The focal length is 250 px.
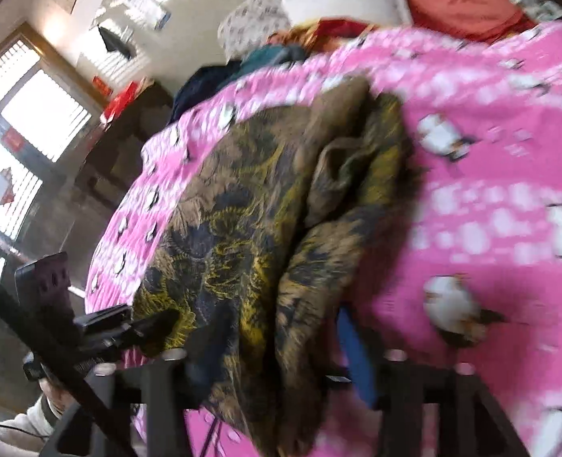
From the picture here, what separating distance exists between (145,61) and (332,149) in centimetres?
201.4

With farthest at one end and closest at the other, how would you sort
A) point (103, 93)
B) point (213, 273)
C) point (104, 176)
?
point (103, 93), point (104, 176), point (213, 273)

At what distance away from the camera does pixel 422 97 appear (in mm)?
157

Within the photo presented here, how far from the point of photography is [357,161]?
0.121m

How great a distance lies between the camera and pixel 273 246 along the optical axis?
0.408 ft

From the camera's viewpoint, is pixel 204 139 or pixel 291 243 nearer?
pixel 291 243

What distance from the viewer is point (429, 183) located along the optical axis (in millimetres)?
148

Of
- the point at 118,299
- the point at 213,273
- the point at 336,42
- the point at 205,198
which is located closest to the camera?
the point at 213,273

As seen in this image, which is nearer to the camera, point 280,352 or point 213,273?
point 280,352

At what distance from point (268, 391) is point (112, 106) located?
215.7 cm

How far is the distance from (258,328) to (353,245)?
6.1 cm

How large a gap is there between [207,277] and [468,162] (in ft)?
0.694

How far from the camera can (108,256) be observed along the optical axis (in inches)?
16.58

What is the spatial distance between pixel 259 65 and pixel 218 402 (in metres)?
0.719

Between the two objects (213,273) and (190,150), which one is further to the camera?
(190,150)

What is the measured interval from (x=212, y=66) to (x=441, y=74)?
707mm

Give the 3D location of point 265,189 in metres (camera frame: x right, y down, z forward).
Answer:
(-0.012, -0.029, 0.183)

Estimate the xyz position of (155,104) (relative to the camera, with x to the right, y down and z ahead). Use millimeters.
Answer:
(-967, -971, 1566)

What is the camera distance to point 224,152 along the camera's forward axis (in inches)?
8.77

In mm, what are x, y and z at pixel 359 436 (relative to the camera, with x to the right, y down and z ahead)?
(42, 111, 93)

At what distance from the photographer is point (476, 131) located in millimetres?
136

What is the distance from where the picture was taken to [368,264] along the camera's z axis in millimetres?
150

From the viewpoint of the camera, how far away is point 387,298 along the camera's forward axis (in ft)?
0.431
